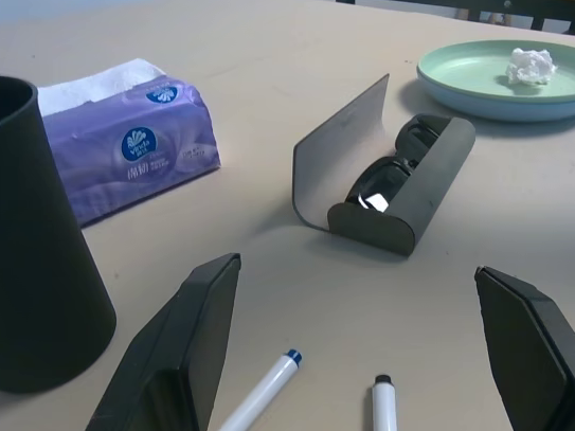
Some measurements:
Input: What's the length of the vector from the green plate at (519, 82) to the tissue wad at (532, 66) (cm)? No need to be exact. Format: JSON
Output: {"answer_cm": 2}
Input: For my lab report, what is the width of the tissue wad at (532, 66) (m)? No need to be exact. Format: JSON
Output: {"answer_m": 0.05}
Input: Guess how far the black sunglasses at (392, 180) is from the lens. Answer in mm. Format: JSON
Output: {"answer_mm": 276}
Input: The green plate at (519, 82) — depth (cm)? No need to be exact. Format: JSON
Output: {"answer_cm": 45}
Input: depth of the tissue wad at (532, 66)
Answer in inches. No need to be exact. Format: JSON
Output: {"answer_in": 17}
